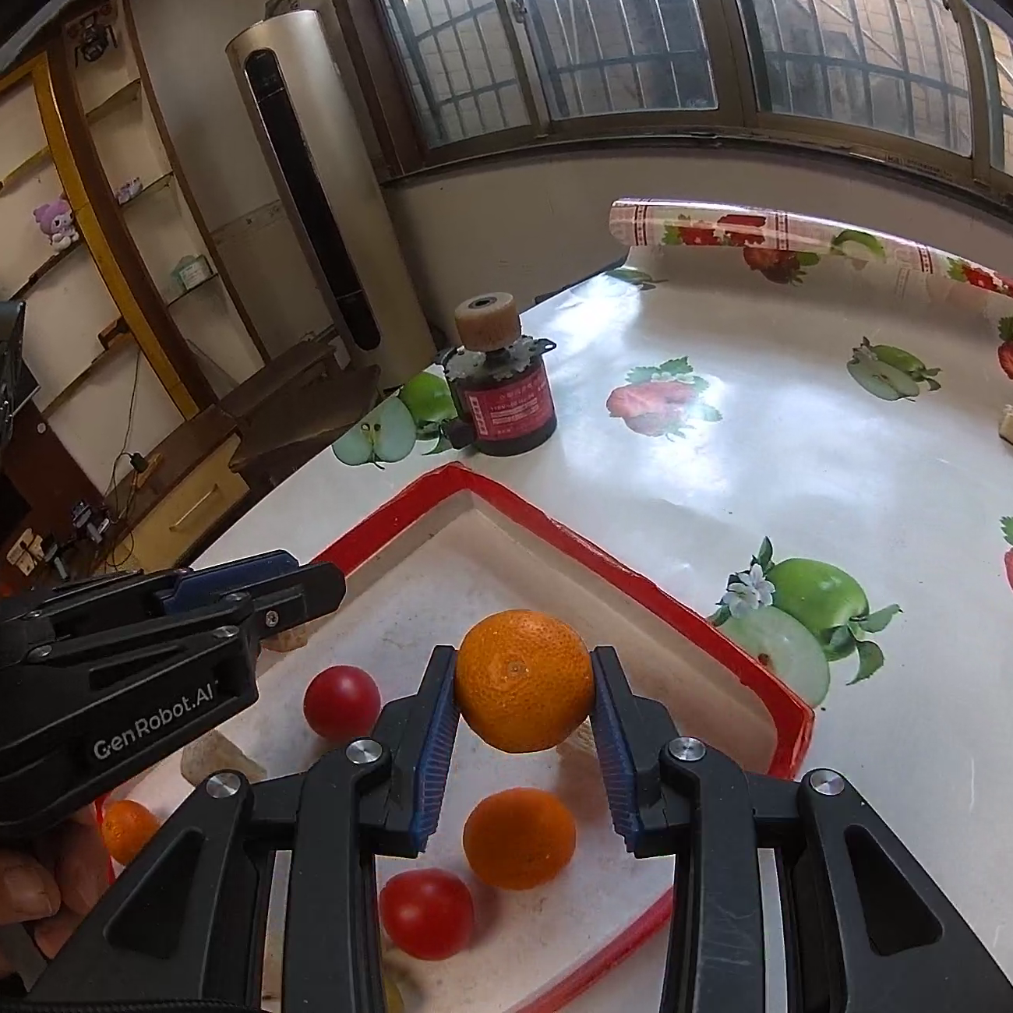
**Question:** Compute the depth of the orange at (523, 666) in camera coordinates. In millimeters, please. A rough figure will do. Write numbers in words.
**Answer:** One hundred one millimetres

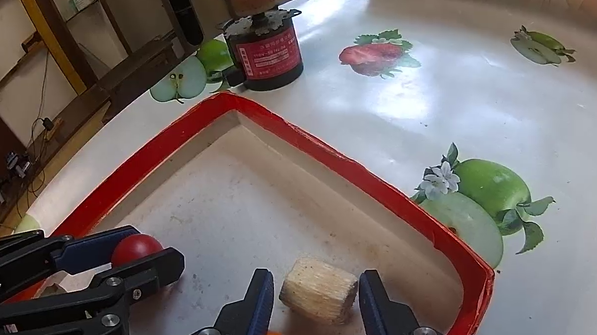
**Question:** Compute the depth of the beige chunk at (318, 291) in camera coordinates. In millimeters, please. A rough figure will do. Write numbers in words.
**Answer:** One hundred eleven millimetres

